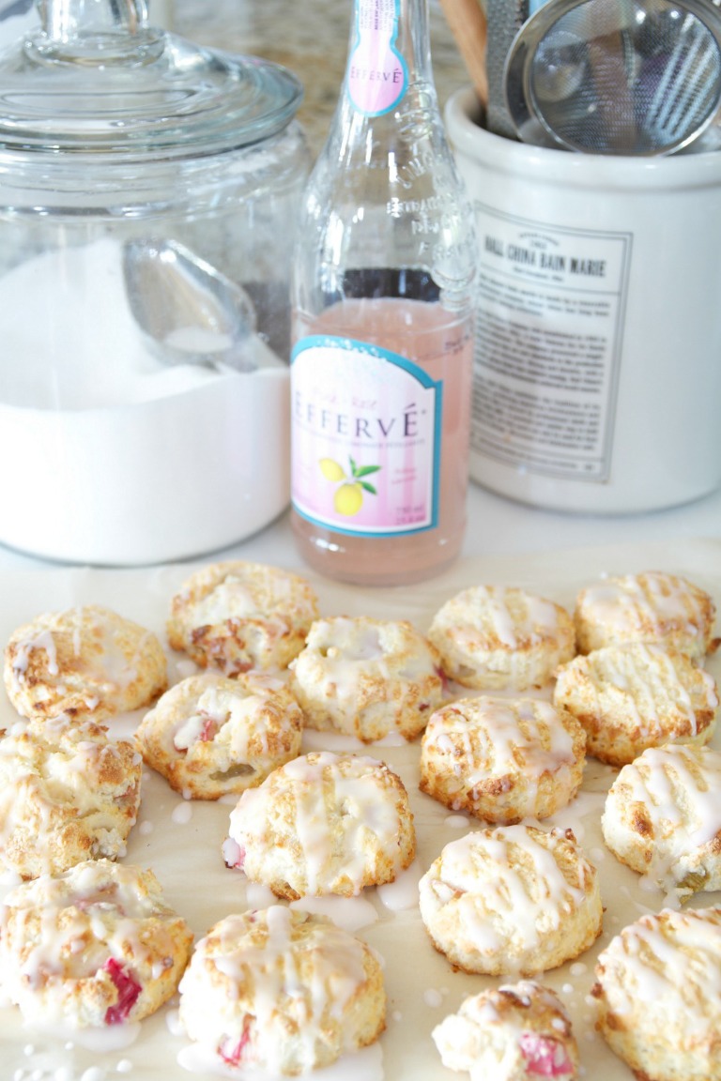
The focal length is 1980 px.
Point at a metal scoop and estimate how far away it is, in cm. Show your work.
Location: (187, 306)
Edges: (124, 246), (253, 370)
Span in the image = √((253 − 124)² + (370 − 246)²) = 179 px
Physical span ≈ 8.1 cm
Depth = focal length × physical span ÷ span in the image = 1980 × 8.1 ÷ 179 = 89.6 cm
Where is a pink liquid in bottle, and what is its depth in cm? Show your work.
Location: (348, 453)
Edges: (368, 583), (405, 297)
Span in the image = √((405 − 368)² + (583 − 297)²) = 288 px
Physical span ≈ 13.1 cm
Depth = focal length × physical span ÷ span in the image = 1980 × 13.1 ÷ 288 = 90.1 cm
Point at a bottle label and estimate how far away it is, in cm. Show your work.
Location: (364, 439)
Edges: (338, 338), (388, 534)
Span in the image = √((388 − 338)² + (534 − 338)²) = 202 px
Physical span ≈ 9.1 cm
Depth = focal length × physical span ÷ span in the image = 1980 × 9.1 ÷ 202 = 89.2 cm
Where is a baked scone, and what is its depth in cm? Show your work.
Location: (322, 827)
Edges: (225, 842), (411, 812)
Span in the image = √((411 − 225)² + (842 − 812)²) = 188 px
Physical span ≈ 7.2 cm
Depth = focal length × physical span ÷ span in the image = 1980 × 7.2 ÷ 188 = 75.8 cm
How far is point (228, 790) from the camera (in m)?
0.80
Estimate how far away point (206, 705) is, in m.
0.81
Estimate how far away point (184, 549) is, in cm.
92.9
